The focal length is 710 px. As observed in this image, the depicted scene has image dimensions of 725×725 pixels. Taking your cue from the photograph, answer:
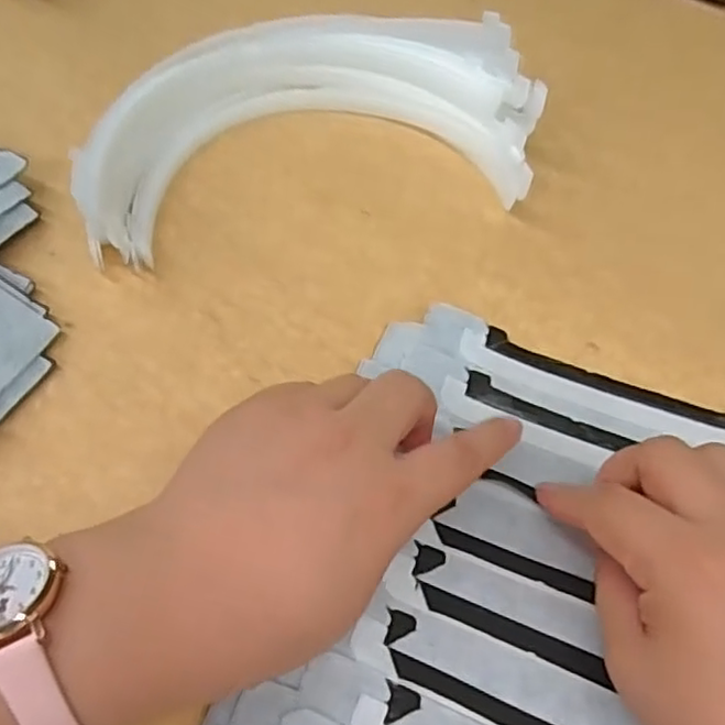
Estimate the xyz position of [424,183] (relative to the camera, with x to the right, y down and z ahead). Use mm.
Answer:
(32, -92, 367)

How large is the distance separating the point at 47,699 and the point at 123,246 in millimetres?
202

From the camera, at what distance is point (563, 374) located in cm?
32.0

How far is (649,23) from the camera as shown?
0.456 meters

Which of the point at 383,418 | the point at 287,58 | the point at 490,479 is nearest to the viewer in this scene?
the point at 383,418

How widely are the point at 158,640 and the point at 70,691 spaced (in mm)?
24

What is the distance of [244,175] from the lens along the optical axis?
1.199 ft

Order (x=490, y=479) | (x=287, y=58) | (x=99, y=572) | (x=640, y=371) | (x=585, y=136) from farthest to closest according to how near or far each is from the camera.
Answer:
(x=585, y=136) → (x=287, y=58) → (x=640, y=371) → (x=490, y=479) → (x=99, y=572)

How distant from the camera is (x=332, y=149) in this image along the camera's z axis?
37.4 cm

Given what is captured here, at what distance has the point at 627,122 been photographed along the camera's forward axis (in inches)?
16.22

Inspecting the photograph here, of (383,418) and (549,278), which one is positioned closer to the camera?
(383,418)

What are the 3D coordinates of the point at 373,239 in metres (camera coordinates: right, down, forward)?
(0.005, -0.061, 0.352)

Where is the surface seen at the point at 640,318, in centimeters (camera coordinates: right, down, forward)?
(13.1, -2.1, 33.6)

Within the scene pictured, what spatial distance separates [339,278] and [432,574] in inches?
5.73

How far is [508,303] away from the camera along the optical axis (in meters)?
0.337

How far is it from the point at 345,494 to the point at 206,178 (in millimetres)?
214

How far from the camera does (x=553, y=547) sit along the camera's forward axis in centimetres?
27.3

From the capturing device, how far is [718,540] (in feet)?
0.702

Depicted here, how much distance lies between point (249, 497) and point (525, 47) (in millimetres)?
353

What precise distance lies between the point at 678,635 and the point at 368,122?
0.933ft

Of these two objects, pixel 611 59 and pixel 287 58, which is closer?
pixel 287 58

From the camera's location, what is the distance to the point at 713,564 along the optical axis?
20.8 centimetres
